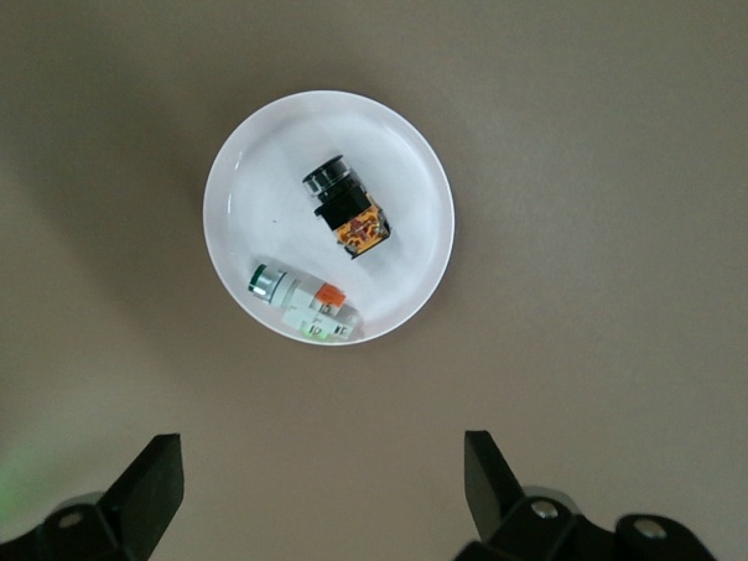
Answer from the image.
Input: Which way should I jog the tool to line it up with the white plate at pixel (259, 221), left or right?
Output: Left
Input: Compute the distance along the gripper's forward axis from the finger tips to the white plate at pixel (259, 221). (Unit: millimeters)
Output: 216 mm
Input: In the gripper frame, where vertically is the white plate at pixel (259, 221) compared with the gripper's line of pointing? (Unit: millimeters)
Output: 70 mm up
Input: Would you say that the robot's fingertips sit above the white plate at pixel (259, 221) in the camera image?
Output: No
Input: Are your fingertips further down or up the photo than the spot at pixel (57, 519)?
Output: Up
